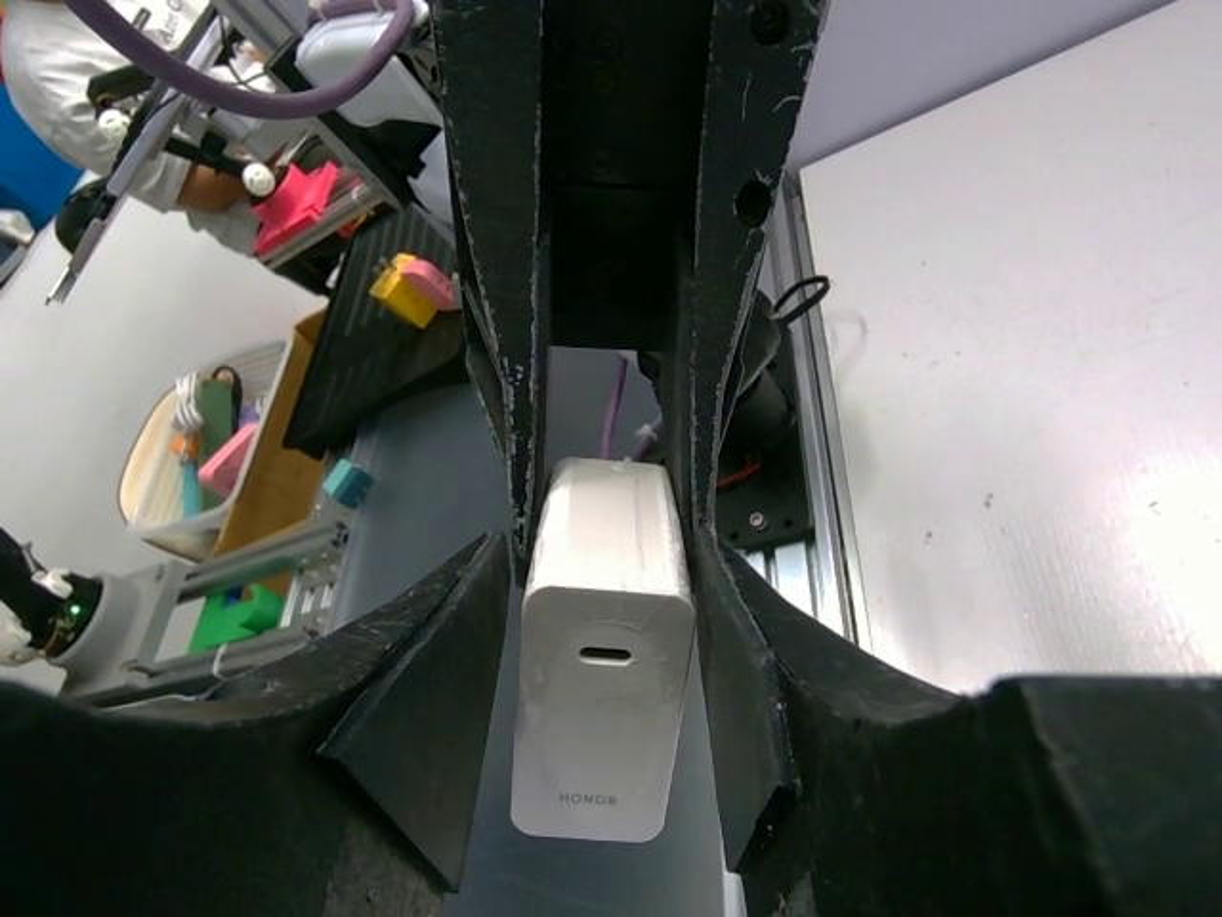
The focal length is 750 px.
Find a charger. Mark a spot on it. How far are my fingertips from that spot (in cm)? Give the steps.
Where the fingertips would meet: at (599, 548), depth: about 14.9 cm
Charger: at (602, 707), depth: about 14.3 cm
Ahead = object depth - fingertip depth = 14.3 - 14.9 = -0.6 cm
Right of the fingertips: about 0.1 cm
Down from the fingertips: about 3.0 cm
Straight-line distance = sqrt(ahead^2 + right^2 + down^2) = sqrt((-0.6)^2 + 0.1^2 + 3.0^2) = 3.1 cm
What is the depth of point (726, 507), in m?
0.550
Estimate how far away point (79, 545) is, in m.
1.667
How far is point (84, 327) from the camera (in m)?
2.160
